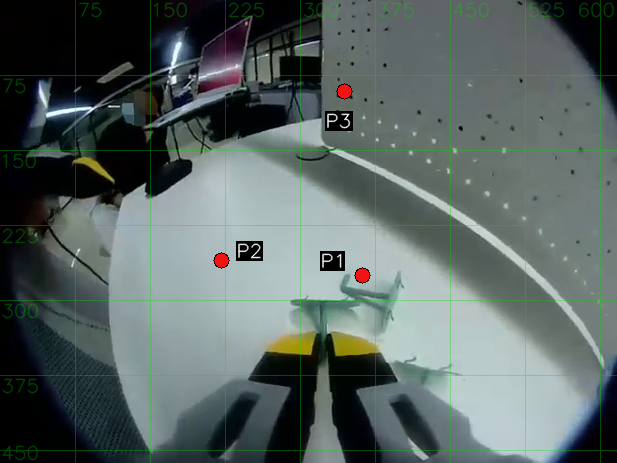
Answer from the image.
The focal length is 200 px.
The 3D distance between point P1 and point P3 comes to 0.248 m.
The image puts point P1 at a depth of 0.154 m.
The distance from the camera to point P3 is 0.232 m.
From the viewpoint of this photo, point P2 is 0.165 m away.
